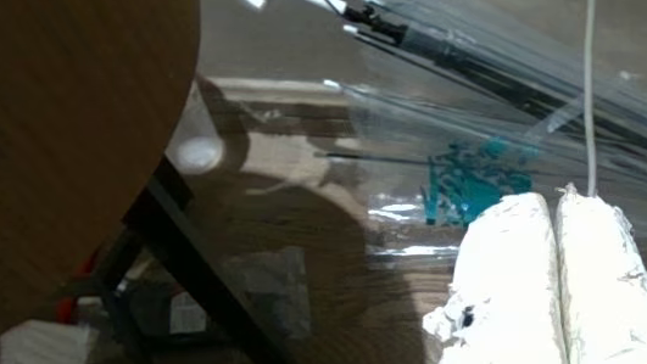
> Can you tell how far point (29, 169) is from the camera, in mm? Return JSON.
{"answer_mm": 327}
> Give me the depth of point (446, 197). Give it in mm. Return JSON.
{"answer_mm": 785}
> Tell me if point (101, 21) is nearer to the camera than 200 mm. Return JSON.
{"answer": false}
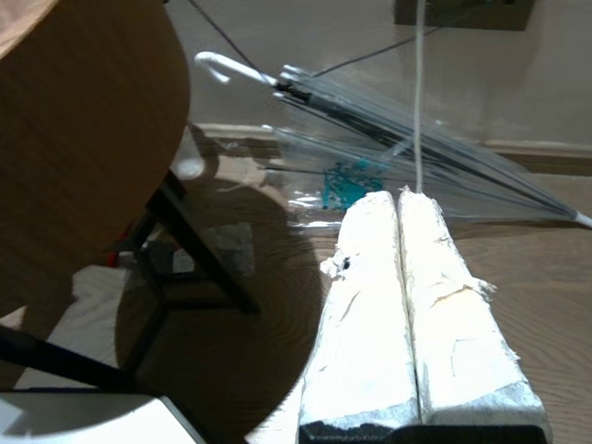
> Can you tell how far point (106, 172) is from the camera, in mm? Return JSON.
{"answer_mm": 326}
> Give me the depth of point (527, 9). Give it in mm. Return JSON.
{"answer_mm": 540}
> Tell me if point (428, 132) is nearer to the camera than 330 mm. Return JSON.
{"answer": false}
